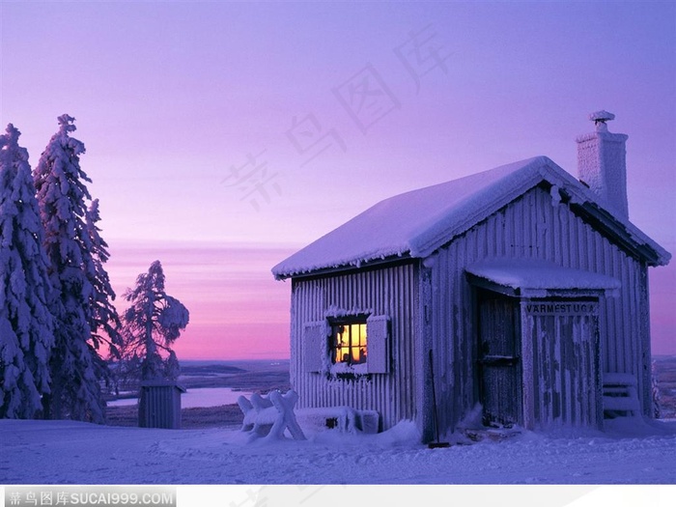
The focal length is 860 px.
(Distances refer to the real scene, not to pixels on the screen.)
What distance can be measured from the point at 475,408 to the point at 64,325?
15885mm

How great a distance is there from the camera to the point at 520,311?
1517cm

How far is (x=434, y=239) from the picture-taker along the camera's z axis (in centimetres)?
1520

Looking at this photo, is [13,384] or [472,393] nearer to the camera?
[472,393]

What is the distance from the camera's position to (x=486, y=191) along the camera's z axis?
52.1 feet

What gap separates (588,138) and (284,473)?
1141 cm

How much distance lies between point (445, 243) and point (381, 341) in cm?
227

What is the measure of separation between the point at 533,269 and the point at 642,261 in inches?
148

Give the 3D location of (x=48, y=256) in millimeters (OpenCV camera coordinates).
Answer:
(-9324, 93, 27609)

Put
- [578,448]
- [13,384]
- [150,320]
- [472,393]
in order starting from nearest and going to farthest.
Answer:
1. [578,448]
2. [472,393]
3. [13,384]
4. [150,320]

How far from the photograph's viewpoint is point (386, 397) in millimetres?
16422

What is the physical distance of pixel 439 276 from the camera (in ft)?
51.6

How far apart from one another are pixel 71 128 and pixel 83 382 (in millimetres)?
8234

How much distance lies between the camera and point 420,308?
15.5 m

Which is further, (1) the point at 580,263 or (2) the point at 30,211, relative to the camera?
(2) the point at 30,211

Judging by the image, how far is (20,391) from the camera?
81.4ft

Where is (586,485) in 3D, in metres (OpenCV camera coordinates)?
(2.88, 2.69, 9.93)

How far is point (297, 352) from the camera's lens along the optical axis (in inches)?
771

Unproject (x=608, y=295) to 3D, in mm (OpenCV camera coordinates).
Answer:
(5179, 812, 16375)

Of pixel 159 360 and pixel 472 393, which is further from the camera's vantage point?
pixel 159 360

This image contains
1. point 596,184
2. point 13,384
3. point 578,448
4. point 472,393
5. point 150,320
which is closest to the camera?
point 578,448

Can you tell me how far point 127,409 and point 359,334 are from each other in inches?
1263

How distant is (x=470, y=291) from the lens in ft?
52.6
